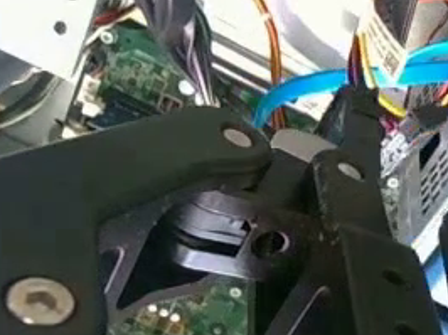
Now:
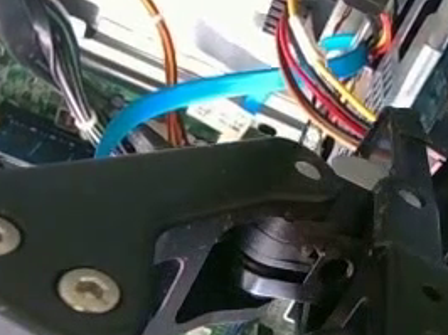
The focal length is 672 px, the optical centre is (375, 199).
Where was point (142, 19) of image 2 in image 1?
[251, 17]
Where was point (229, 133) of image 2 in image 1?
hidden
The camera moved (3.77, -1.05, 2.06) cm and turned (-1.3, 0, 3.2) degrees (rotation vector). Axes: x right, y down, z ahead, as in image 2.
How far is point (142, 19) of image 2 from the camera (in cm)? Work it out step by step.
Same point in image 1: (251, 17)
Lens distortion: small
Corrected for the turn = (251, 17) rotated by (1.3, 0, -3.2) degrees = (240, 8)
Parallax in x = 240 - 142 = 98 px
Pixels from centre = 240 - 375 = -135 px
Depth = (focal length * move right - pixels from centre * move ahead) / parallax = (672 * 3.77 - (-135) * 2.06) / 98 = (2533.44 - (-278.1)) / 98 = 2811.54 / 98 = 28.7 cm
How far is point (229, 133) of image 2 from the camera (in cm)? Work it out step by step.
Same point in image 1: hidden, so can't triangulate
Depth by eye ≈ 27.1 cm
